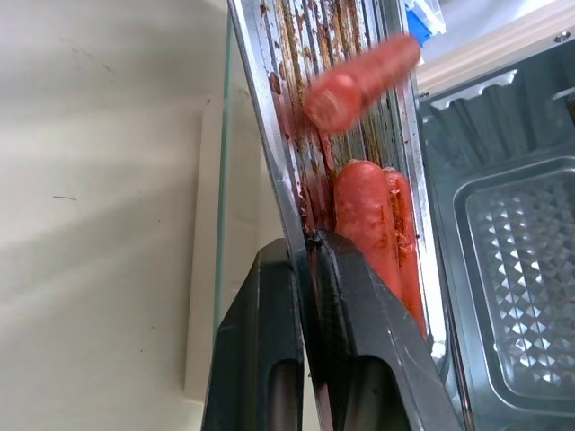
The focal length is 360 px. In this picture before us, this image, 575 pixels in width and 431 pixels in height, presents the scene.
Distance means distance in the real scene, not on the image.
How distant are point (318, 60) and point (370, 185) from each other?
4.9 cm

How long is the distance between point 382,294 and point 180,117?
0.133 m

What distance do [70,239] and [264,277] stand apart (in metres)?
0.080

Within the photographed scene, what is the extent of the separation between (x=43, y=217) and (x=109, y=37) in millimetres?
85

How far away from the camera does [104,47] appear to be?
0.147 m

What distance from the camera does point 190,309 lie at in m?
0.142

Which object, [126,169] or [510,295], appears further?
[510,295]

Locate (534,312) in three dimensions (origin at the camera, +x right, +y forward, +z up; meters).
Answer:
(0.260, 0.365, -0.101)

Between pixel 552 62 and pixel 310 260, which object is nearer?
pixel 310 260

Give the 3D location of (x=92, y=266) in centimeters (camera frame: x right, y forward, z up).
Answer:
(-6.4, 11.9, -1.7)

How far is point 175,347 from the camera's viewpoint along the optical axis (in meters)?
0.132

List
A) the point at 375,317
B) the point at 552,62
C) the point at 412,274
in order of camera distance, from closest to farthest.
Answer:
the point at 375,317
the point at 412,274
the point at 552,62

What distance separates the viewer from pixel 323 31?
13.0cm

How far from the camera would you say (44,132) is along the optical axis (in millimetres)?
119

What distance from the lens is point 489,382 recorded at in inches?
14.68

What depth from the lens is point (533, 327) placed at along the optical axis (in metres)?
0.365

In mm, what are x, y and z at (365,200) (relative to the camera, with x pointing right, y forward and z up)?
(25, 106, 4)

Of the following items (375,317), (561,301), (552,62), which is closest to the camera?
(375,317)

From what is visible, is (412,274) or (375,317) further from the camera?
(412,274)

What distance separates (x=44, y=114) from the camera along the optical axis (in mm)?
121

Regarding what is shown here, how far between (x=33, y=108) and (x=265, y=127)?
0.298 ft

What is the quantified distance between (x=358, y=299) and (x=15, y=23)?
0.473 ft

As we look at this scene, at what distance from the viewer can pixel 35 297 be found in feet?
0.341
